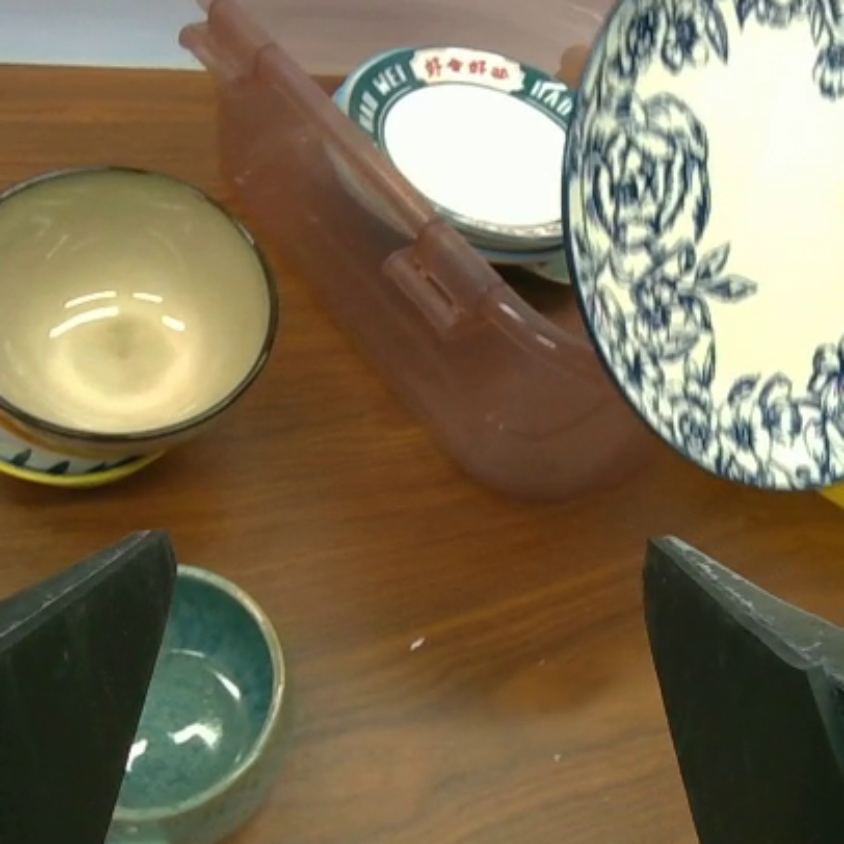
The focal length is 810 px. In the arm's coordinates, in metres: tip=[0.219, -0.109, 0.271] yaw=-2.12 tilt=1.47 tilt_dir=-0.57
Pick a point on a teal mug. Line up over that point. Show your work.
Teal mug: pixel (200, 716)
Going straight down, the gripper lands at: (284, 817)
Error right in the picture ≈ -0.043 m
Error up in the picture ≈ 0.037 m
Picture right, in the arm's axes = (cos(yaw), sin(yaw)) = (cos(-2.12), sin(-2.12)) = (-0.522, -0.853)
Picture up, in the arm's axes = (-sin(yaw), cos(yaw)) = (0.853, -0.522)
Move = error right · picture right + error up · picture up = -0.043 · (-0.522, -0.853) + 0.037 · (0.853, -0.522) = (0.054, 0.017) m
Goal = tip + move = (0.219, -0.109) + (0.054, 0.017) = (0.273, -0.092) m
Distance to move = √(0.054² + 0.017²) = 0.057 m
Lined up already (within 0.02 m)? 0.057 ≥ 0.02, so no
